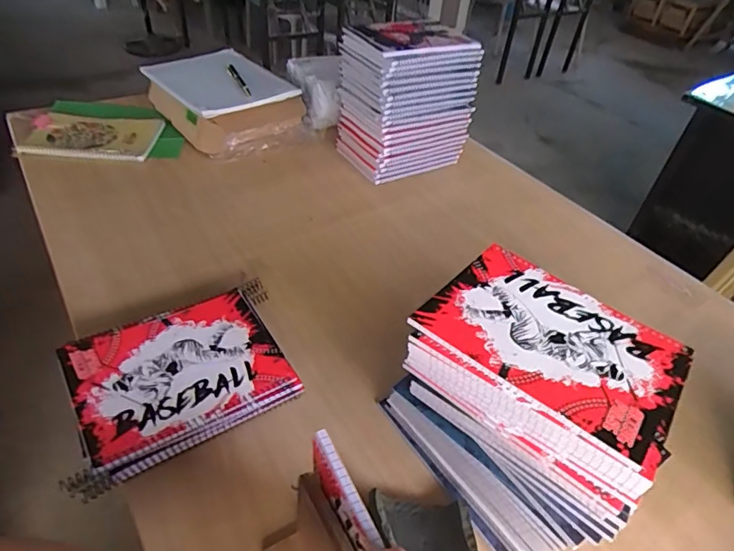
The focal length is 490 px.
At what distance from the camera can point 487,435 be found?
416mm

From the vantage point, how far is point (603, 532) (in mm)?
377

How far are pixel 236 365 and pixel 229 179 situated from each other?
1.440ft

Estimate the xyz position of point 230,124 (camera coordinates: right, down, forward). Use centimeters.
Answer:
(-26.6, -29.3, 94.3)

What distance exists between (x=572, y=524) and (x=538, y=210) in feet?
1.956

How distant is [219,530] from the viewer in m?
0.430

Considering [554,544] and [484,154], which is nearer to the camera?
[554,544]

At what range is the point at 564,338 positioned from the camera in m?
0.412

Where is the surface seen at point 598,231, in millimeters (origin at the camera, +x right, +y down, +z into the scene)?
(404, -77, 848)

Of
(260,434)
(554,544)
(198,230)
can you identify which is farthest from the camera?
(198,230)

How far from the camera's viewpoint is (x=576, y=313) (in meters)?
0.439

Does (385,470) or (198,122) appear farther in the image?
(198,122)

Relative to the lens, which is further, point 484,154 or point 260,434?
point 484,154

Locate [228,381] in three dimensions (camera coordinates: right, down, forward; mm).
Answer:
(-144, 110, 504)

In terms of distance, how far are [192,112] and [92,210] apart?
0.278 m

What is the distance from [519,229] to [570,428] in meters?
0.530

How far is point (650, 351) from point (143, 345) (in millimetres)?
494

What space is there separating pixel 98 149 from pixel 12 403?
1.298 metres

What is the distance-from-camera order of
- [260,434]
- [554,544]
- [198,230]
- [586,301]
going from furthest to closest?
1. [198,230]
2. [260,434]
3. [586,301]
4. [554,544]

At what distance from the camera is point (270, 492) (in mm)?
465

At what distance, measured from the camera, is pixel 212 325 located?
0.556m

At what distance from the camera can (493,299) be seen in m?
0.442

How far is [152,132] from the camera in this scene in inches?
40.23
